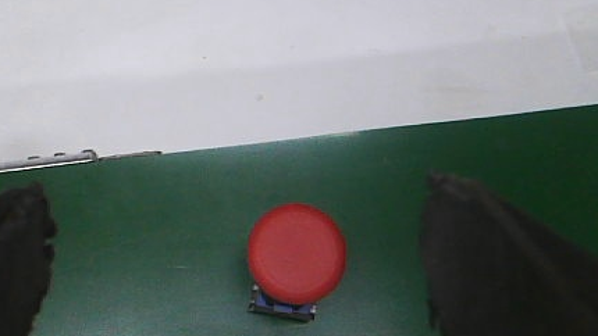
[request] Any idea how wide the red button is?
[reply] About 40 mm.
